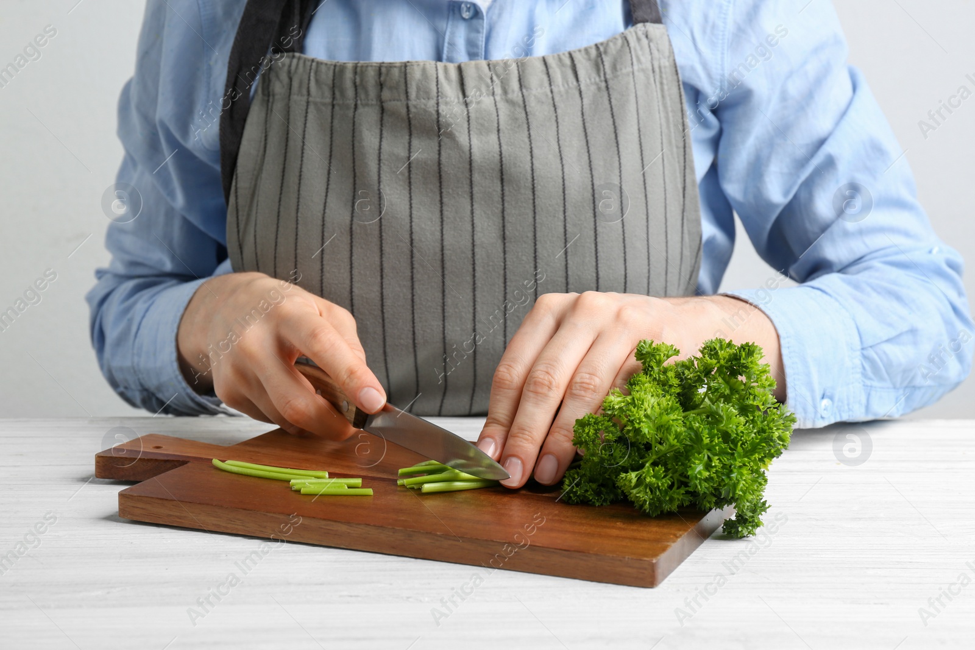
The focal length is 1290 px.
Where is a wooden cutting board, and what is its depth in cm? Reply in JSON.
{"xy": [397, 512], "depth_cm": 80.0}
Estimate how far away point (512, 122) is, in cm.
102.4
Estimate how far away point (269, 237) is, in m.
1.078
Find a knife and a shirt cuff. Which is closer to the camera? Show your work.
Knife: at (406, 430), depth ≈ 87.5 cm
Shirt cuff: at (814, 353), depth ≈ 99.0 cm
Depths: 87.5 < 99.0
Closer: knife
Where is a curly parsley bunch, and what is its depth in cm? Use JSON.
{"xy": [685, 435], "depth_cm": 78.9}
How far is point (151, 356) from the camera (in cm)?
112.4
